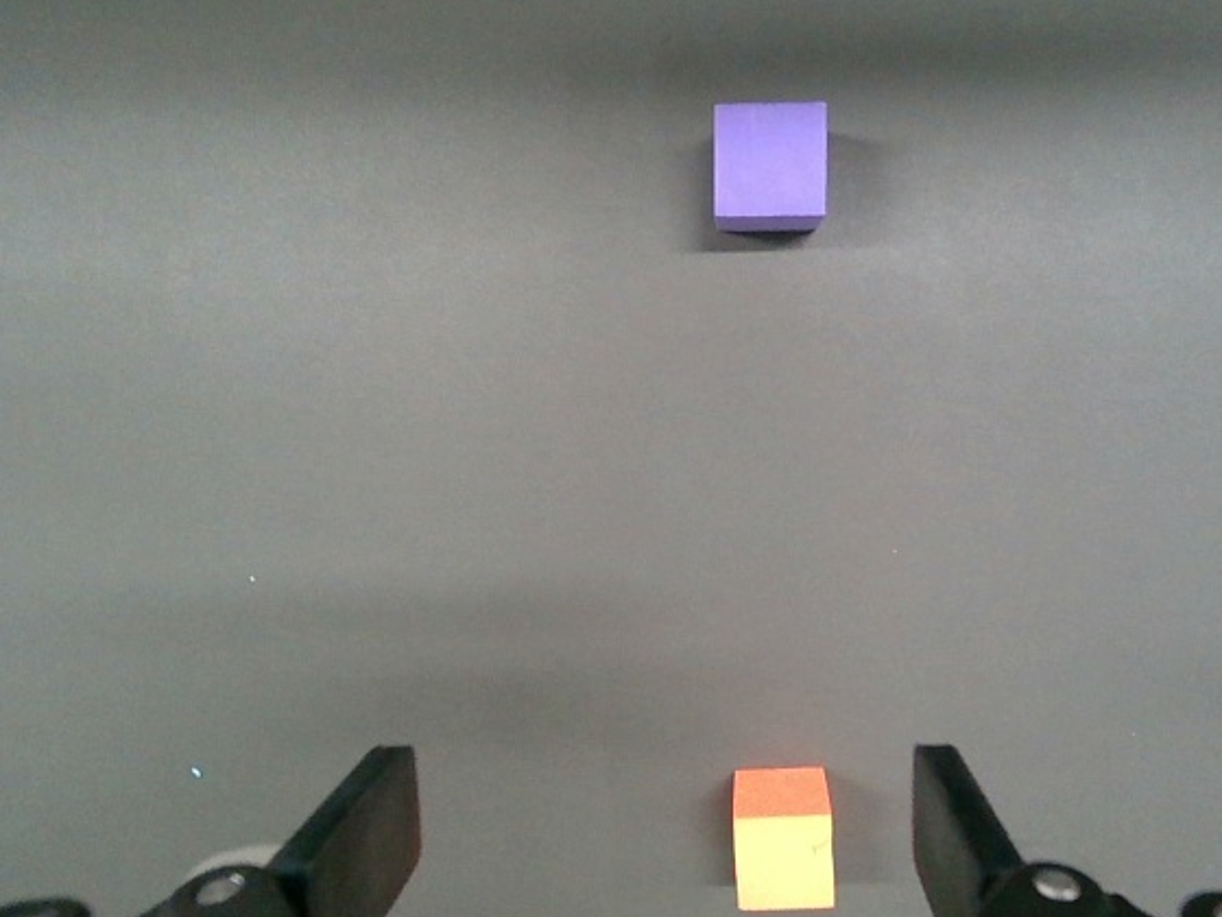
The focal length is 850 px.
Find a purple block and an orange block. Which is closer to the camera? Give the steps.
Purple block: pixel (771, 162), depth ≈ 45.8 cm
Orange block: pixel (784, 837), depth ≈ 51.0 cm
Compare the depths: 45.8 < 51.0
Closer to the camera: purple block
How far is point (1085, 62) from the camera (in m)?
0.49
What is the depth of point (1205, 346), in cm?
51.5
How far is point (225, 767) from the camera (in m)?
0.59
